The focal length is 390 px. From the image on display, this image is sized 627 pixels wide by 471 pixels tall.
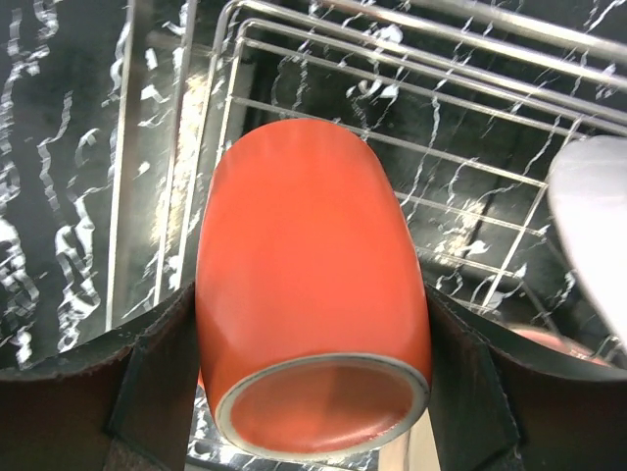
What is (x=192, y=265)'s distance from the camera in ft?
0.93

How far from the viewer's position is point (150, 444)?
8.6 cm

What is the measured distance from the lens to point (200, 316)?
0.360ft

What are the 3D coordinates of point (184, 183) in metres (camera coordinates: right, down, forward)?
(-0.090, -0.038, 0.260)

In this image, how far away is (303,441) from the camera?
11.5 cm

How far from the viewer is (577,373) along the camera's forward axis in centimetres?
6.3

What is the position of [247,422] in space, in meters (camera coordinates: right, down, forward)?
(-0.019, 0.051, 0.106)

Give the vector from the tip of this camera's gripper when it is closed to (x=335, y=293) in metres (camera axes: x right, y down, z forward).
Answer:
(0.006, -0.006, -0.053)

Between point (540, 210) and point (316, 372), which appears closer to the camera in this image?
point (316, 372)

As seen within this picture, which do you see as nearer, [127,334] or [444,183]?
[127,334]

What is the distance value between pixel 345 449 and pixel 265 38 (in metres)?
0.22

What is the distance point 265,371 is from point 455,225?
21.4 centimetres

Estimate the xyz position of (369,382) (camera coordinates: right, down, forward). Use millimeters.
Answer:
(14, 37, 99)

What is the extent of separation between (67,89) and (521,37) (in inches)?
10.97

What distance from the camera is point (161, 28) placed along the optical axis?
0.22 m

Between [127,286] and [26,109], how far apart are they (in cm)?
13.5

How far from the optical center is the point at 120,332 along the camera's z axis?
0.09 meters

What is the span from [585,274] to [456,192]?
0.14 m

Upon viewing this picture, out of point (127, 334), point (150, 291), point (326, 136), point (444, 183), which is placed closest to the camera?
point (127, 334)

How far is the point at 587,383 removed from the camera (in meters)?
0.05

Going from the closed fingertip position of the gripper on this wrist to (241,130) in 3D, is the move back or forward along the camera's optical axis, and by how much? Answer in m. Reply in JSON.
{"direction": "forward", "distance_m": 0.097}

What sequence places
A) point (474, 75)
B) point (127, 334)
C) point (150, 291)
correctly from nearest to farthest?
point (127, 334), point (474, 75), point (150, 291)

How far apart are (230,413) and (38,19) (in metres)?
0.26

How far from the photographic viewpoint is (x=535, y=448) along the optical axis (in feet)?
0.21

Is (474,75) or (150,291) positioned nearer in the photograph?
(474,75)

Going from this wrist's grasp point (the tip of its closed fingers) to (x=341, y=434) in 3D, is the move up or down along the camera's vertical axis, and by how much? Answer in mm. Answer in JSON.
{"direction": "down", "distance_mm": 40}

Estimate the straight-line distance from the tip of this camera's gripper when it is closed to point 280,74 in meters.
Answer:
0.15
